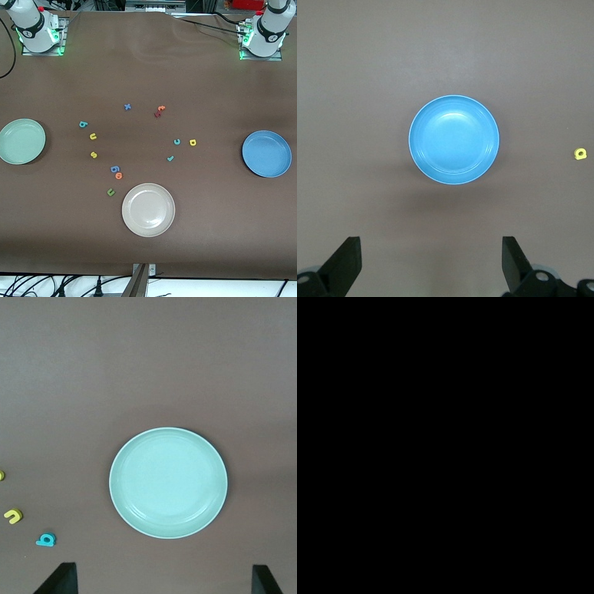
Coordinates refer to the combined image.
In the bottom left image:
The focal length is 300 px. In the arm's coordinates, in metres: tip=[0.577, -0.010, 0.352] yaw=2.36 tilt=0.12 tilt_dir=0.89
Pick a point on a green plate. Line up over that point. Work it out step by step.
Green plate: pixel (167, 482)
Going straight down, the gripper lands at: (175, 450)
Gap right in the picture ≈ -0.016 m
Gap up in the picture ≈ -0.058 m
Picture right, in the arm's axes = (cos(yaw), sin(yaw)) = (cos(2.36), sin(2.36)) = (-0.710, 0.704)
Picture up, in the arm's axes = (-sin(yaw), cos(yaw)) = (-0.704, -0.710)
Move = gap right × picture right + gap up × picture up = -0.016 × (-0.710, 0.704) + (-0.058) × (-0.704, -0.710) = (0.052, 0.030) m
Goal = tip + move = (0.577, -0.010) + (0.052, 0.030) = (0.629, 0.020) m
Distance to move = √(0.052² + 0.030²) = 0.060 m
Lined up to begin with (within 0.02 m)? 0.060 ≥ 0.02, so no
